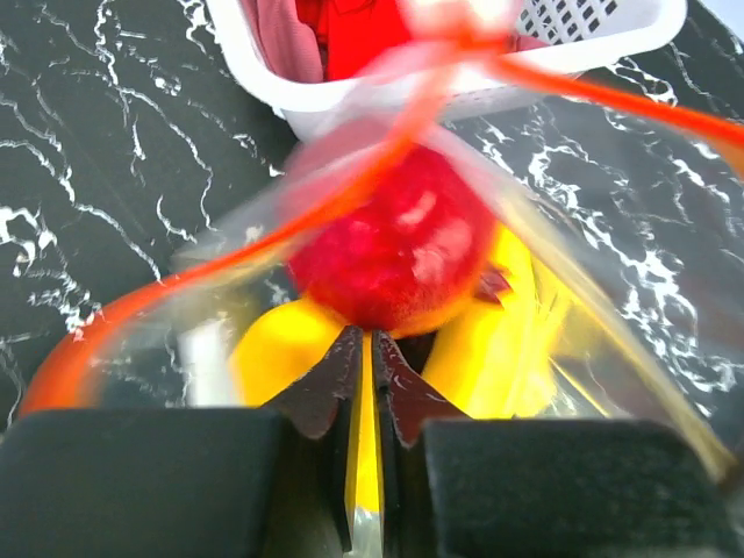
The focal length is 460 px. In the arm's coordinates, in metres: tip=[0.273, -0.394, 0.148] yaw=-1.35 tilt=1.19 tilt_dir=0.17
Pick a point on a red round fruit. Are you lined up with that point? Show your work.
Red round fruit: at (395, 249)
Where the gripper would land, going straight down: (337, 383)
Gap right in the image ~ 0.007 m
Gap up in the image ~ 0.030 m
Image right, in the arm's axes = (cos(yaw), sin(yaw)) = (cos(-1.35), sin(-1.35)) = (0.219, -0.976)
Image up, in the arm's axes = (-sin(yaw), cos(yaw)) = (0.976, 0.219)
Move = gap right * image right + gap up * image up = 0.007 * (0.219, -0.976) + 0.030 * (0.976, 0.219) = (0.031, 0.000) m
Goal = tip + move = (0.273, -0.394) + (0.031, 0.000) = (0.304, -0.394) m
Distance to move = sqrt(0.031**2 + 0.000**2) = 0.031 m
Lined up (within 0.02 m)? 0.031 >= 0.02, so no
